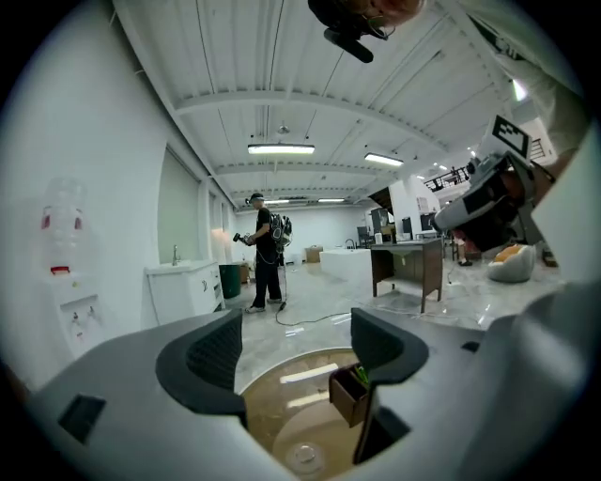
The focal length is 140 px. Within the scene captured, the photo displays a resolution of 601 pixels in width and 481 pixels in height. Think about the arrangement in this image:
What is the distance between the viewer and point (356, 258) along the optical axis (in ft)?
9.491

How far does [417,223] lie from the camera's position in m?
3.955

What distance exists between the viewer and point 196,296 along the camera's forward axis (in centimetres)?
123.6

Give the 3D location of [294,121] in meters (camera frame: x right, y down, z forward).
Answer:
(-0.099, -2.070, 2.025)

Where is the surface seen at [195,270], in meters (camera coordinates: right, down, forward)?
(-1.129, 0.314, 1.320)

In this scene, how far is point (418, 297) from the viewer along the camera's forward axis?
1563mm

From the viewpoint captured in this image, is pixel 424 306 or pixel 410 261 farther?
pixel 410 261

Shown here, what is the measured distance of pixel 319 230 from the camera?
5.247 metres

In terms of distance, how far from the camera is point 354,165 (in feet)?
12.632

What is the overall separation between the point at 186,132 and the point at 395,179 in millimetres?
6042

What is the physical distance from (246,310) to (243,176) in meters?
3.516

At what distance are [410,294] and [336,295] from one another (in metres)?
1.157

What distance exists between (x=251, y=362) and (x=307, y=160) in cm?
399.9

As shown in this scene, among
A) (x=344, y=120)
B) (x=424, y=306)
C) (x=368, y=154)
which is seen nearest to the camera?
(x=424, y=306)

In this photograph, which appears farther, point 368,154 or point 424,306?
point 368,154

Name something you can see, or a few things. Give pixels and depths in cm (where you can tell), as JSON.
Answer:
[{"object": "person", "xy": [266, 263], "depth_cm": 197.2}, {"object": "small clear round container", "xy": [302, 457]}, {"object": "planter", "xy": [349, 395]}]

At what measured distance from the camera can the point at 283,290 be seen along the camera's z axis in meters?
2.833

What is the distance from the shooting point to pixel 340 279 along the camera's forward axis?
3.164 metres
